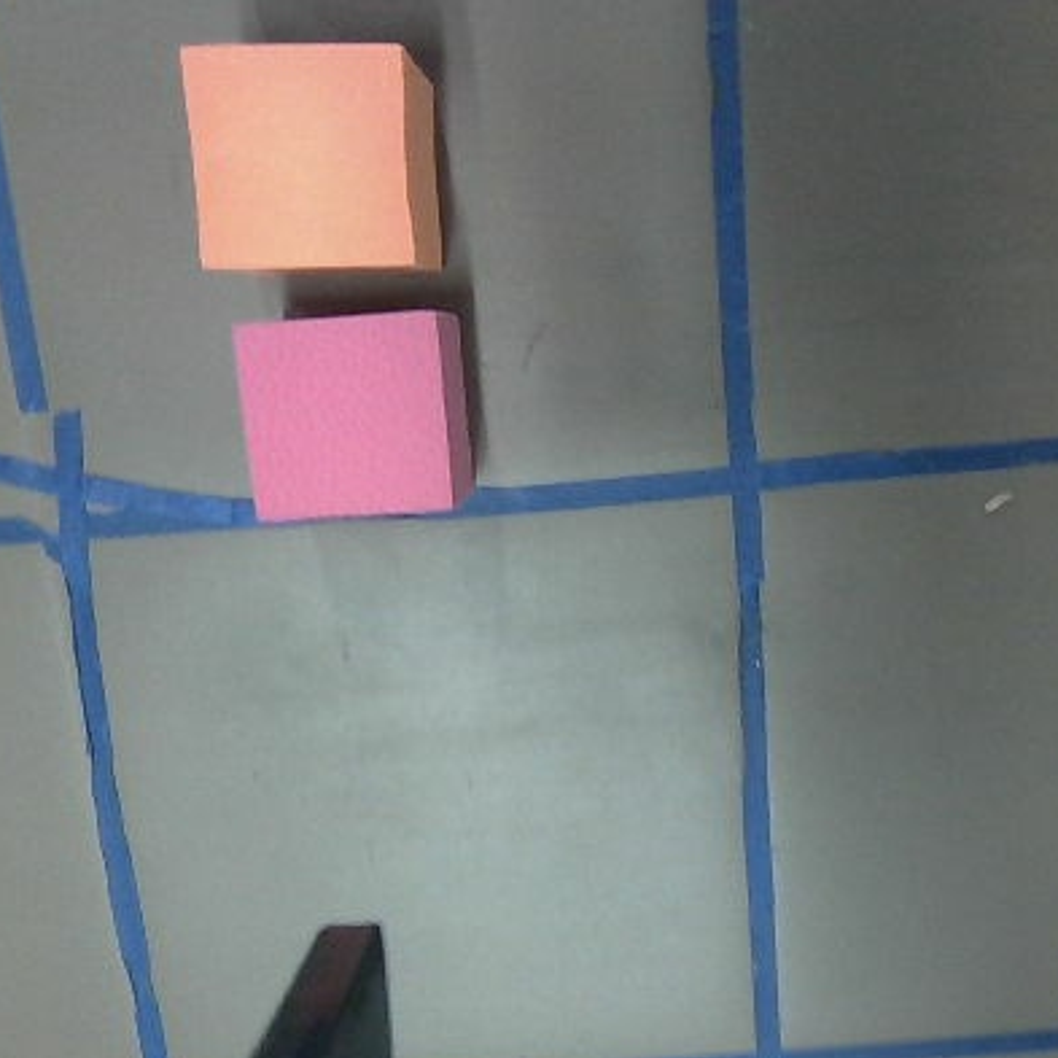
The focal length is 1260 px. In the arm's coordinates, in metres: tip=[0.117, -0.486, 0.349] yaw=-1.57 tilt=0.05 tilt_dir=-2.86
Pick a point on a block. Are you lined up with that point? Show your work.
Block: pixel (310, 135)
Spot straight below the gripper: (680, 541)
Gap right in the image ≈ -0.106 m
Gap up in the image ≈ 0.130 m
Image right, in the arm's axes = (cos(yaw), sin(yaw)) = (cos(-1.57), sin(-1.57)) = (0.001, -1.000)
Image up, in the arm's axes = (-sin(yaw), cos(yaw)) = (1.000, 0.001)
Move = gap right · image right + gap up · image up = -0.106 · (0.001, -1.000) + 0.130 · (1.000, 0.001) = (0.130, 0.106) m
Target = tip + move = (0.117, -0.486) + (0.130, 0.106) = (0.247, -0.380) m
Length of the move = √(0.130² + 0.106²) = 0.168 m
Lined up (within 0.02 m)? 0.168 ≥ 0.02, so no
